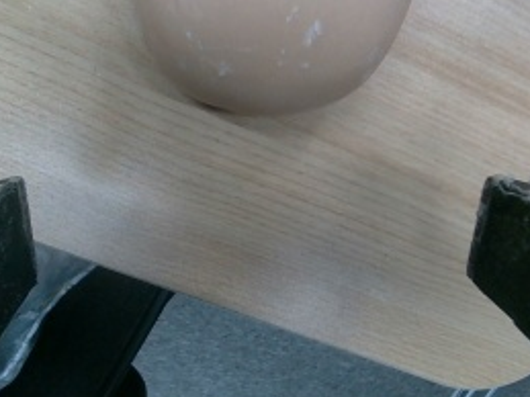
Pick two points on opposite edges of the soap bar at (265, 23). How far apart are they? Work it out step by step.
Real span: about 5.0 cm
Endpoints: (142, 23), (400, 23)
Span in the image = 400 - 142 = 258 px
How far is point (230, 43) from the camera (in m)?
0.08
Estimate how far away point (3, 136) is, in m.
0.11
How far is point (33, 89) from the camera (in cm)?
11.0
